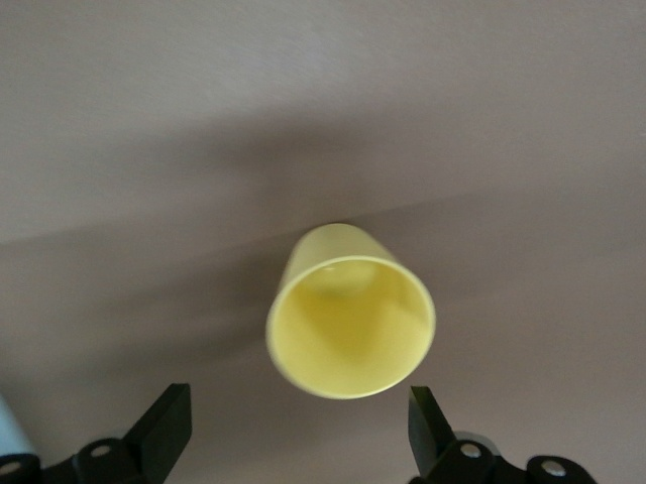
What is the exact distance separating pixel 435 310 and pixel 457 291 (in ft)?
0.07

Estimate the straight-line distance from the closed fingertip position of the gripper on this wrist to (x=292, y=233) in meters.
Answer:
0.11

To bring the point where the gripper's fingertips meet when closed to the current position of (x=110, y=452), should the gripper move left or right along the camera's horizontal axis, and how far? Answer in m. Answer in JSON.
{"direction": "left", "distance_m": 0.047}

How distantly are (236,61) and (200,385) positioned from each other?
0.719 ft

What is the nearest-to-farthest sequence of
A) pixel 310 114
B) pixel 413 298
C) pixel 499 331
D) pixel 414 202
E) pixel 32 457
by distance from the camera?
pixel 32 457 < pixel 413 298 < pixel 310 114 < pixel 414 202 < pixel 499 331

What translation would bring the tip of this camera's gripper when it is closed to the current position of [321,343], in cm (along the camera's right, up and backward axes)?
(0.8, 0.6, -6.2)

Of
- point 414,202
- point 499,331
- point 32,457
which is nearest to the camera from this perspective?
point 32,457

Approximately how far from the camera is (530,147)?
0.817 ft

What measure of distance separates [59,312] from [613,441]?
0.47 metres

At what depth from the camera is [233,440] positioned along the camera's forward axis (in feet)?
1.00

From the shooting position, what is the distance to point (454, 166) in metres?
0.25

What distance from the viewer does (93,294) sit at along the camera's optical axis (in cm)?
25.1

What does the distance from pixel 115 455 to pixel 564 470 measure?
114 millimetres

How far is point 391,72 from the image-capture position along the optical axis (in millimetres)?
224

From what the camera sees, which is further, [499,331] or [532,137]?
[499,331]

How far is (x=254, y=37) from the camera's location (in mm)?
211

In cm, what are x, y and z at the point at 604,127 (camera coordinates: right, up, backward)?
(17.9, 7.7, -25.0)

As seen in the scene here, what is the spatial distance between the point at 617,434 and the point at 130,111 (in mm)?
463

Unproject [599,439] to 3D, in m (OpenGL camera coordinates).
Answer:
(0.245, -0.173, -0.349)

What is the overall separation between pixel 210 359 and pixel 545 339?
0.26 m

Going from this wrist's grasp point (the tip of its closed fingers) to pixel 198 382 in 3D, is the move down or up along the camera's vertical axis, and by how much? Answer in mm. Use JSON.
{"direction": "down", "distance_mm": 37}

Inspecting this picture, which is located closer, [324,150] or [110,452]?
[110,452]

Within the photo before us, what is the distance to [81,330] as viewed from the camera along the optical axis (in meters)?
0.26

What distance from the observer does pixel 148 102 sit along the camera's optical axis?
0.22 metres

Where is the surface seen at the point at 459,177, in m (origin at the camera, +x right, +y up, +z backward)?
(0.086, 0.044, -0.251)

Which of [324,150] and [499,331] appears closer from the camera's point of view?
[324,150]

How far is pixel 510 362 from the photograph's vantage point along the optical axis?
0.31 metres
